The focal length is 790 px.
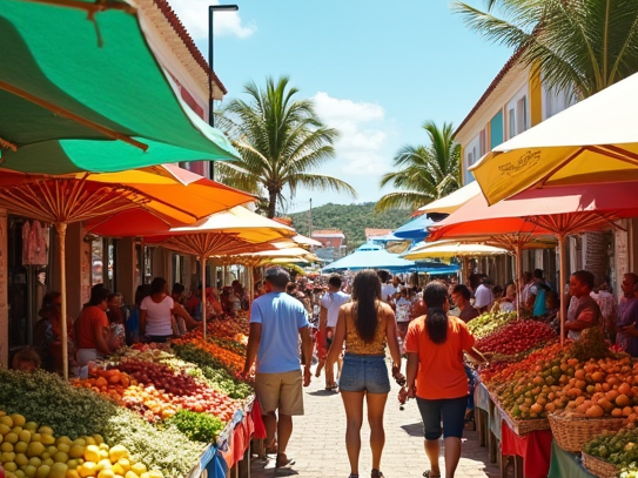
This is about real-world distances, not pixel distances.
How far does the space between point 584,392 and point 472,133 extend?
30722mm

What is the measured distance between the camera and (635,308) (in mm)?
9520

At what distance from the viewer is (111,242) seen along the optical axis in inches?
723

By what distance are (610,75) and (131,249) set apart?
1041 centimetres

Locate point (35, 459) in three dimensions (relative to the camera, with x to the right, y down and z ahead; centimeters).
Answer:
(-147, 116, 418)

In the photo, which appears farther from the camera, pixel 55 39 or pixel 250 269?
pixel 250 269

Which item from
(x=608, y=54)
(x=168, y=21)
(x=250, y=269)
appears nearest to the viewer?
(x=608, y=54)

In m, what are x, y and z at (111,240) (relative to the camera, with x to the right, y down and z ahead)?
(-4.60, 0.06, 18.06)

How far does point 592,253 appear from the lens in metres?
15.2

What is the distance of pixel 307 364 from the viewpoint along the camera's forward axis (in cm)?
995

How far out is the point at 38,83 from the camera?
3277mm

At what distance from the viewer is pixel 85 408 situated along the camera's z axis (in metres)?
5.09

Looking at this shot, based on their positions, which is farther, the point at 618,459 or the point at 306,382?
the point at 306,382

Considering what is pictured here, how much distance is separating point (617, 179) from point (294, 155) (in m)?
24.0

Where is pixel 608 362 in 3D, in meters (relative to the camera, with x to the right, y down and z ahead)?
(2.41, 1.03, 6.40)

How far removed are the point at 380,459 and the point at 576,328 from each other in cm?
300

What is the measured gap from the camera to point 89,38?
2751 millimetres

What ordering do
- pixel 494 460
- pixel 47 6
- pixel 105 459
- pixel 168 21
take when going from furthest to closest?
pixel 168 21
pixel 494 460
pixel 105 459
pixel 47 6

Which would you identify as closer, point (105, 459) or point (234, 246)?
point (105, 459)

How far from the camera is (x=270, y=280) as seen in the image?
26.6ft

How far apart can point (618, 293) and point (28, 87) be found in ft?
54.0

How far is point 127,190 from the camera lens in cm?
701

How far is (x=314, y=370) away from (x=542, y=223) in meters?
12.4
